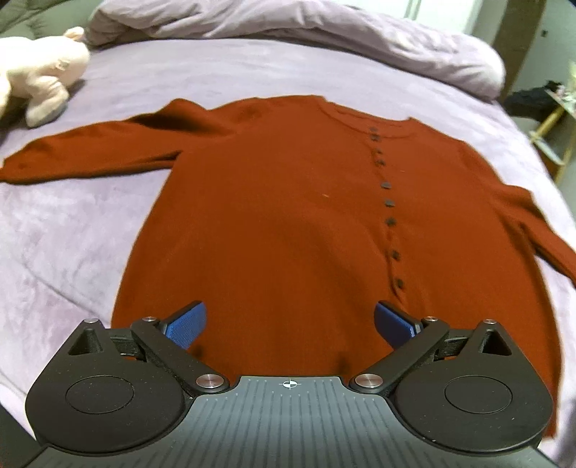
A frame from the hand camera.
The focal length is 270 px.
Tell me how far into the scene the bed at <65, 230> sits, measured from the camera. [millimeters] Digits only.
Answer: 208
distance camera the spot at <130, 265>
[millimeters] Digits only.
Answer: 199
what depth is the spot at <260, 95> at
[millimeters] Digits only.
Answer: 410
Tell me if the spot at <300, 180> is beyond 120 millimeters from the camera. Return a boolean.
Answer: True
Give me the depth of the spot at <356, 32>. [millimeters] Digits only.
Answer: 614
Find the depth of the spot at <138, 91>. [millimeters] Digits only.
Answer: 402
